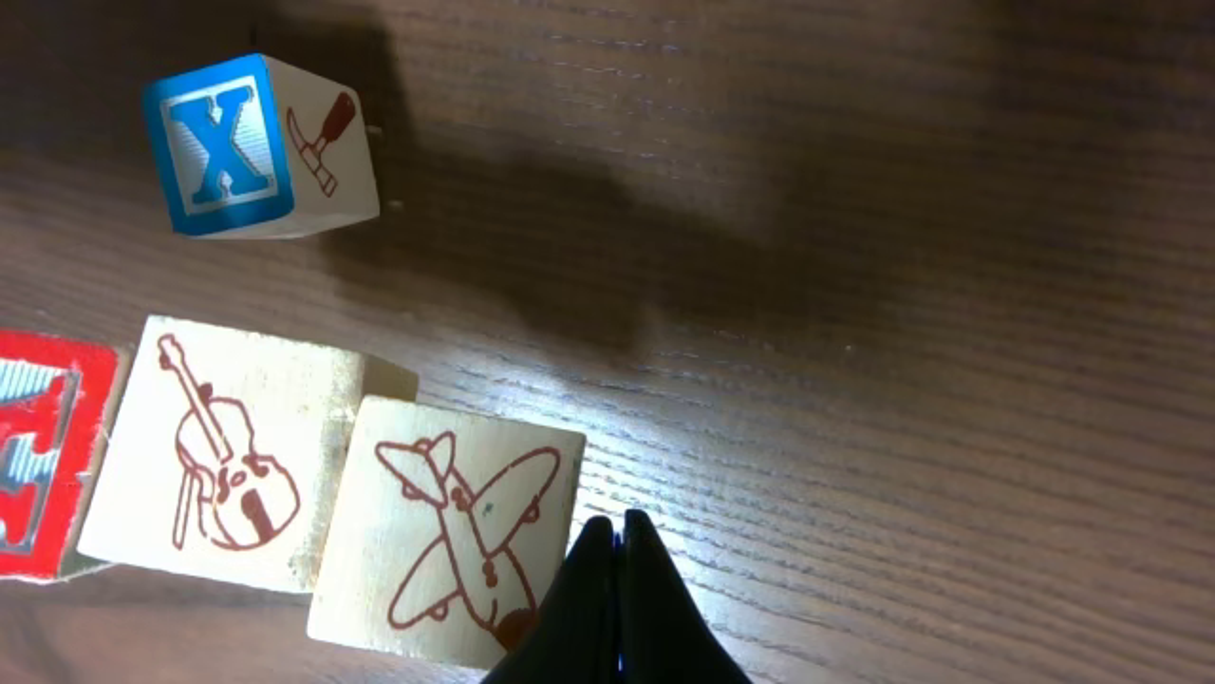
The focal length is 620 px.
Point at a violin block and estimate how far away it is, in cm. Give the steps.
Location: (221, 468)
Edges: (215, 579), (284, 338)
Span in pixels = √((284 − 215)² + (579 − 338)²) = 251 px
Real span ≈ 3.4 cm
Distance from the camera = focal length × real span / span in pixels = 620 × 3.4 / 251 = 8.4 cm
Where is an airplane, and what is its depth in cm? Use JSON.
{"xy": [466, 569], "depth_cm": 7.9}
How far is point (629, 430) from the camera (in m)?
0.14
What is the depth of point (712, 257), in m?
0.13
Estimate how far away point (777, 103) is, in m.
0.12
